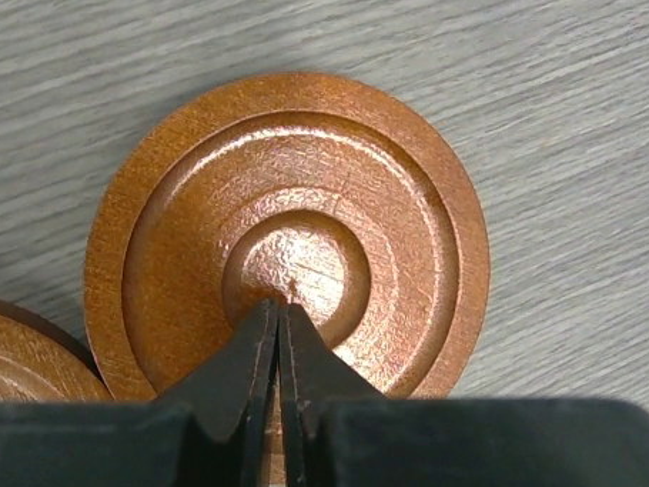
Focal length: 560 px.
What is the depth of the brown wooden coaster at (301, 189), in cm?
14.8
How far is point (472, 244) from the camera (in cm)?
15.6
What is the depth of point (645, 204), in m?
0.183
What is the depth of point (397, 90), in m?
0.156
